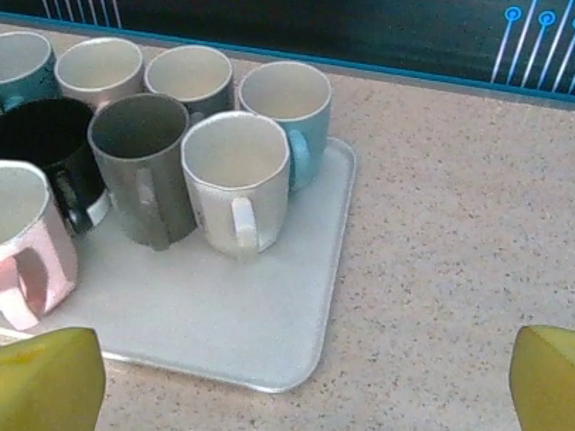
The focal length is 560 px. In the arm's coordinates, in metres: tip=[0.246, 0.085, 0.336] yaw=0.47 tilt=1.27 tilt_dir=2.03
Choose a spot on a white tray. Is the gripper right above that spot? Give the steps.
White tray: pixel (197, 322)
Spot straight below the gripper: below the picture
Offset right in the picture: about -0.081 m
Offset up in the picture: about 0.183 m
Picture right, in the arm's axes = (cos(yaw), sin(yaw)) = (cos(0.47), sin(0.47)) = (0.892, 0.453)
Picture up, in the arm's axes = (-sin(yaw), cos(yaw)) = (-0.453, 0.892)
Move = offset right * picture right + offset up * picture up = -0.081 * (0.892, 0.453) + 0.183 * (-0.453, 0.892) = (-0.155, 0.127) m
Target = tip + move = (0.246, 0.085) + (-0.155, 0.127) = (0.091, 0.212) m
Distance to move = sqrt((-0.155)^2 + 0.127^2) = 0.200 m
Lined up (within 0.02 m)? 0.200 >= 0.02, so no
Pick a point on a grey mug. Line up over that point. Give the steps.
Grey mug: pixel (143, 165)
Spot straight below the gripper: below the picture
Offset right in the picture: about -0.116 m
Offset up in the picture: about 0.249 m
Picture right, in the arm's axes = (cos(yaw), sin(yaw)) = (cos(0.47), sin(0.47)) = (0.892, 0.453)
Picture up, in the arm's axes = (-sin(yaw), cos(yaw)) = (-0.453, 0.892)
Move = offset right * picture right + offset up * picture up = -0.116 * (0.892, 0.453) + 0.249 * (-0.453, 0.892) = (-0.216, 0.170) m
Target = tip + move = (0.246, 0.085) + (-0.216, 0.170) = (0.030, 0.255) m
Distance to move = sqrt((-0.216)^2 + 0.170^2) = 0.275 m
Lined up before moving (within 0.02 m)? 0.275 >= 0.02, so no
